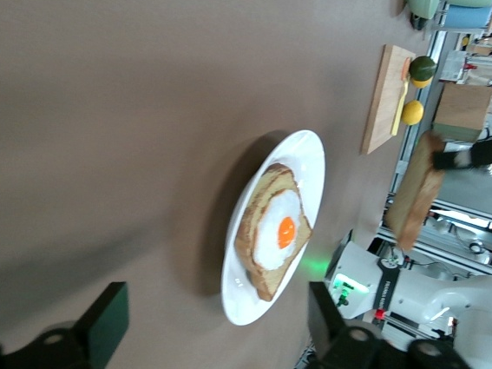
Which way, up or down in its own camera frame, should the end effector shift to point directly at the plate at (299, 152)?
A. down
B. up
B
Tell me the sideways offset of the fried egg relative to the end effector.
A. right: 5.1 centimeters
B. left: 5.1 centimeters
A
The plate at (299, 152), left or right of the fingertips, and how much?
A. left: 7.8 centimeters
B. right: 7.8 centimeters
B
